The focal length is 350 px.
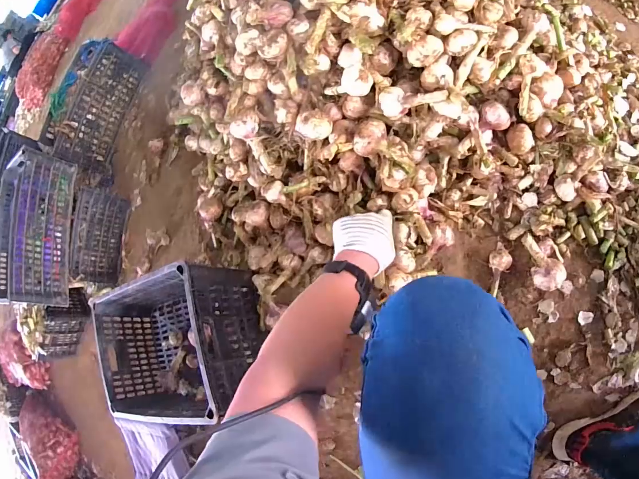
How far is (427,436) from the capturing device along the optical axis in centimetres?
21.6

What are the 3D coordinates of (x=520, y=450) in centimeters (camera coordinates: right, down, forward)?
(15.9, 18.6, 22.6)

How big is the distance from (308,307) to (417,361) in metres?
0.165

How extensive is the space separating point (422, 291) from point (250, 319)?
550mm

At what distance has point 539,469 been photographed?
45.1 centimetres

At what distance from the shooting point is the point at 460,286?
24.8 centimetres

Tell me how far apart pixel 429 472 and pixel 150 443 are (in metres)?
0.697

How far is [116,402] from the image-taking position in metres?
0.674

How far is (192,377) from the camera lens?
2.576ft

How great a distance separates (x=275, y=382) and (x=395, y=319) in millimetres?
122

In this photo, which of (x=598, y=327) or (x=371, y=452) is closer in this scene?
(x=371, y=452)

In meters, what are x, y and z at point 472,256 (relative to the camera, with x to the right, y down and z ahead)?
(0.284, 0.034, 0.616)

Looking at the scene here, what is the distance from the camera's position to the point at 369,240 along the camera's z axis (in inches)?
19.58

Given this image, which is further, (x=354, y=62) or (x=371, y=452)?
(x=354, y=62)

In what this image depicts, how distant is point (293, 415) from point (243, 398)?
0.048 meters

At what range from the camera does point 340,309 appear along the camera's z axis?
1.260 ft

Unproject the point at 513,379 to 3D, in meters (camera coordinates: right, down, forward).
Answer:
(0.139, 0.107, 0.219)

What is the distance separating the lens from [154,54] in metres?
1.123

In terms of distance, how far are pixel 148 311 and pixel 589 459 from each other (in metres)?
1.047

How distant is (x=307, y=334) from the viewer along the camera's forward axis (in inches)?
13.00
